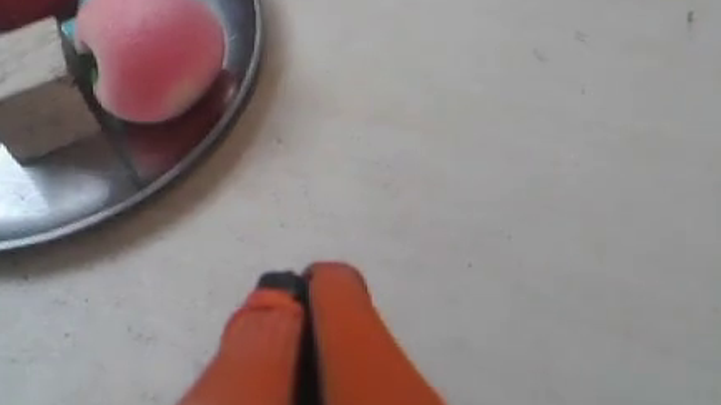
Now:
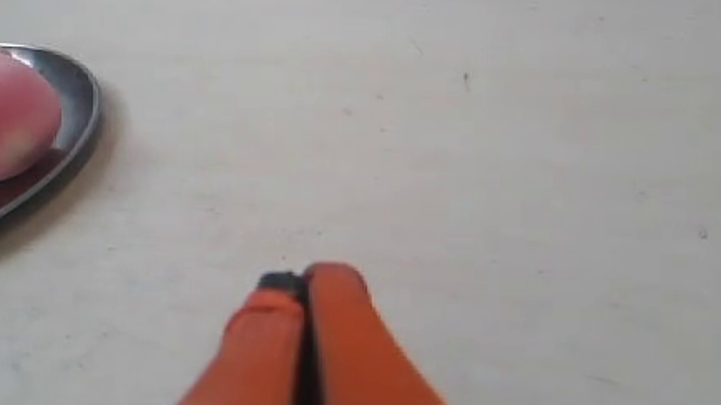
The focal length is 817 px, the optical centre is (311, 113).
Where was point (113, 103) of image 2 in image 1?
[277, 16]
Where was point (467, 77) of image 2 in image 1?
[696, 18]
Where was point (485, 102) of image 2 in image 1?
[718, 62]
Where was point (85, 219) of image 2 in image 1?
[255, 180]
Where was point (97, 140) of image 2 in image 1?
[260, 67]
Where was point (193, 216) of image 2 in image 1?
[369, 192]
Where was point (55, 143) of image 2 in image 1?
[218, 74]
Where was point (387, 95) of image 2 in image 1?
[594, 37]
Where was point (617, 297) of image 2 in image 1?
out of view
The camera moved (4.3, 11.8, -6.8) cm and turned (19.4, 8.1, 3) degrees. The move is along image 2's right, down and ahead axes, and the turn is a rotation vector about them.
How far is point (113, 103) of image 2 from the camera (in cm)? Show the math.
In image 1: (277, 16)
Lens distortion: small
With the camera's turn undone = (277, 16) rotated by (-19.4, -8.1, -3) degrees = (159, 302)
Shift in y = 302 − 103 = 199 px
Pixels from centre = 302 − 113 = 189 px
Depth = (focal length × move down − pixels from centre × move ahead) ÷ shift = (817 × 11.8 − 189 × (-6.8)) ÷ 199 = (9640.6 − (-1285.2)) ÷ 199 = 10925.8 ÷ 199 = 54.9 cm
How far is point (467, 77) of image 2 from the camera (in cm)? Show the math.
In image 1: (696, 18)
Lens distortion: small
With the camera's turn undone = (696, 18) rotated by (-19.4, -8.1, -3) degrees = (568, 279)
Shift in y = 279 − 77 = 202 px
Pixels from centre = 279 − 113 = 166 px
Depth = (focal length × move down − pixels from centre × move ahead) ÷ shift = (817 × 11.8 − 166 × (-6.8)) ÷ 202 = (9640.6 − (-1128.8)) ÷ 202 = 10769.4 ÷ 202 = 53.3 cm
